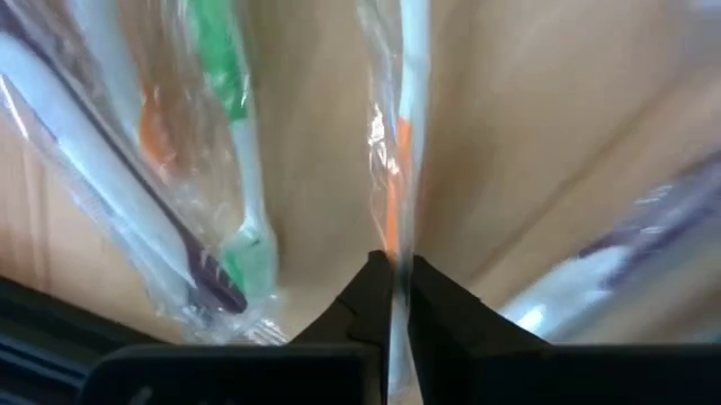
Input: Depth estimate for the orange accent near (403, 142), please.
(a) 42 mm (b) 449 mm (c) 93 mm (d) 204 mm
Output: (c)
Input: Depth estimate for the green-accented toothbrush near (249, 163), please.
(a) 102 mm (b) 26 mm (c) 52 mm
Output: (a)
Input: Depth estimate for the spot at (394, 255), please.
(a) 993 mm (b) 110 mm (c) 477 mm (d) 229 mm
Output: (b)
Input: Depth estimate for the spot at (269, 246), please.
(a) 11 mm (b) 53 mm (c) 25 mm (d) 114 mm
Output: (d)
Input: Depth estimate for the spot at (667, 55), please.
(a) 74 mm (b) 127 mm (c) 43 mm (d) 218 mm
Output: (a)
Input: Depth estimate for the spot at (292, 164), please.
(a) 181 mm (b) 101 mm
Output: (b)
